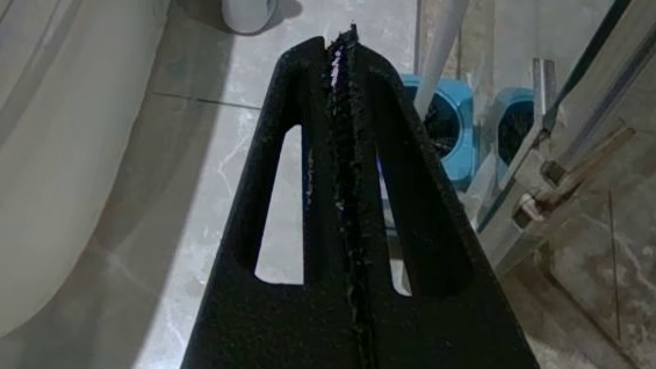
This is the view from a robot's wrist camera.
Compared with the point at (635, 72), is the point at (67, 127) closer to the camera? No.
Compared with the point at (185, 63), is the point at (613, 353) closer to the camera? Yes.
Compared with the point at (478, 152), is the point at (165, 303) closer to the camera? No.
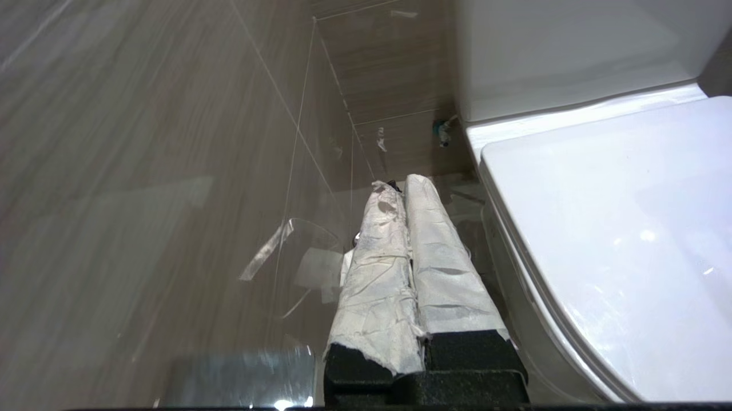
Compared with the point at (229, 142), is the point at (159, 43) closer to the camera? Yes.
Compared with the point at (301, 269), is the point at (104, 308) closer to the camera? Yes.
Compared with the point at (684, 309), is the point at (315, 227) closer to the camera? No.
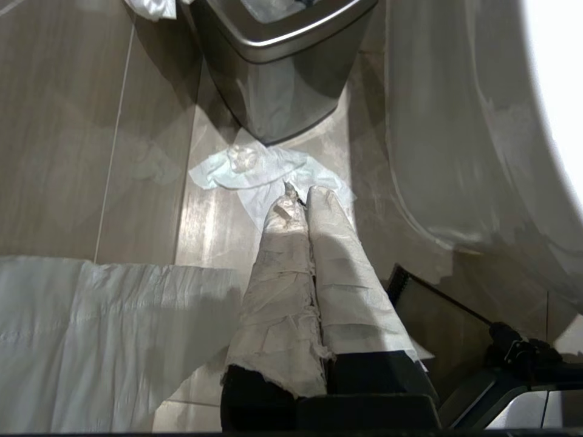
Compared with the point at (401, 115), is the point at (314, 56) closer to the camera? Yes.
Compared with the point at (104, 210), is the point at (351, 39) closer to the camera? No.
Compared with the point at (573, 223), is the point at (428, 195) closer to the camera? No.
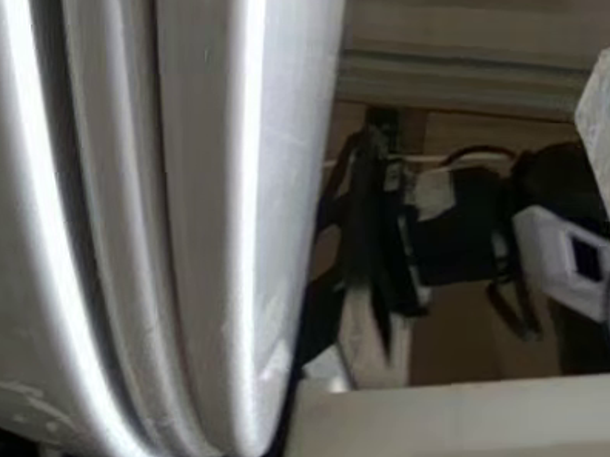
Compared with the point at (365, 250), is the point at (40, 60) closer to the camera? Yes.
